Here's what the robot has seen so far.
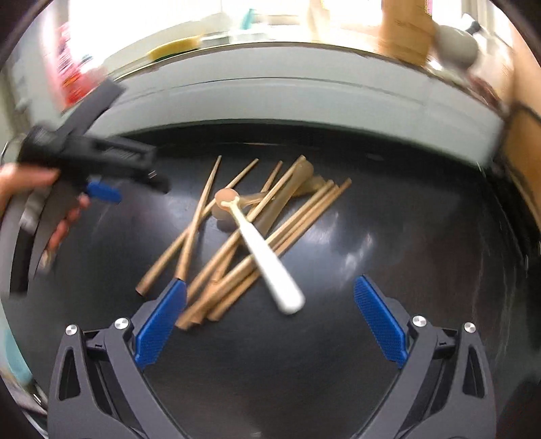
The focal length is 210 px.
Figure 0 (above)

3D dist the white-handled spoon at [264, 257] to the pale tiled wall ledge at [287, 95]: 25.7 cm
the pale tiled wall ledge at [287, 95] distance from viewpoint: 28.9 cm
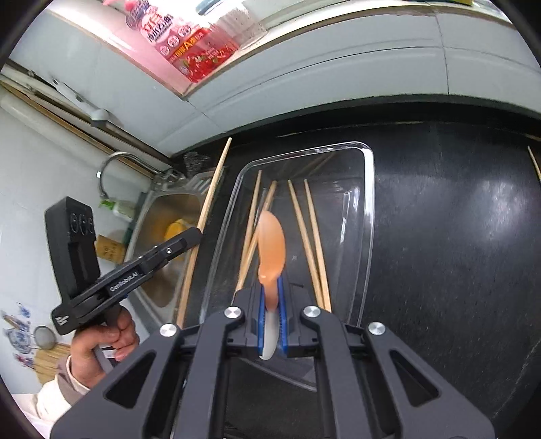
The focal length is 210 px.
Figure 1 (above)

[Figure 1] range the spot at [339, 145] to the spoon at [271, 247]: 17.9 cm
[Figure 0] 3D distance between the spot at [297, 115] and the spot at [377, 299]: 31.5 cm
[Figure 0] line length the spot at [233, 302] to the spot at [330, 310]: 9.6 cm
